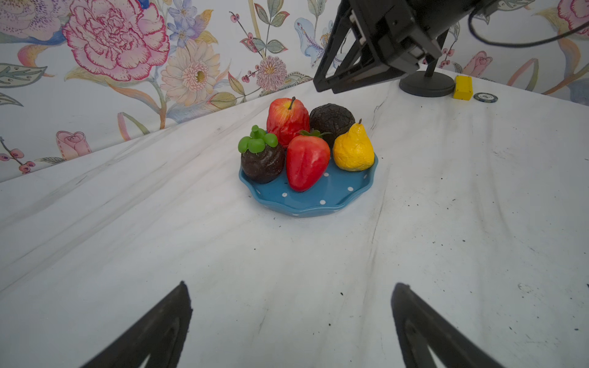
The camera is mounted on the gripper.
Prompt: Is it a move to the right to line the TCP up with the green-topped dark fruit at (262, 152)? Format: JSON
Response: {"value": false}

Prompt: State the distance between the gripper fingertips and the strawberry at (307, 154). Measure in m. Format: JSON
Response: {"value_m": 0.177}

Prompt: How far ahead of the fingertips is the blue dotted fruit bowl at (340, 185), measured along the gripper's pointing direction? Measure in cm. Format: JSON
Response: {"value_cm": 18.0}

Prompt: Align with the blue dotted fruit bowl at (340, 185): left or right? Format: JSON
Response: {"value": "right"}

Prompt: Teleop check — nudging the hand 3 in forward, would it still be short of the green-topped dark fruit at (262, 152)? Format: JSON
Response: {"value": true}

